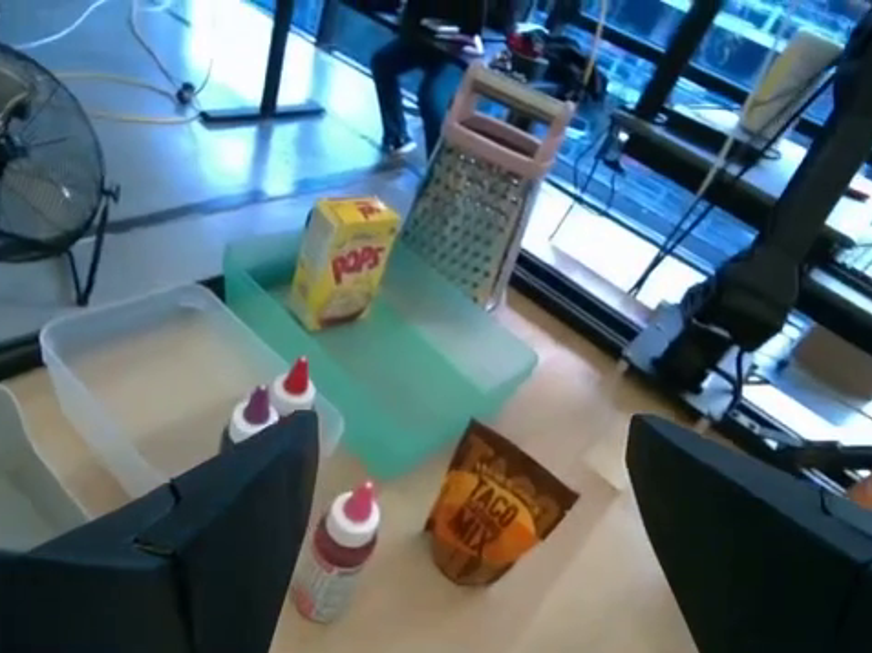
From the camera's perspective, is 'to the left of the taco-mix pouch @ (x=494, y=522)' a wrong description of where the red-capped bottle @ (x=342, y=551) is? No
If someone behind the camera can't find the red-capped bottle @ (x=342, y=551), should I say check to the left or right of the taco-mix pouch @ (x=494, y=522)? Left
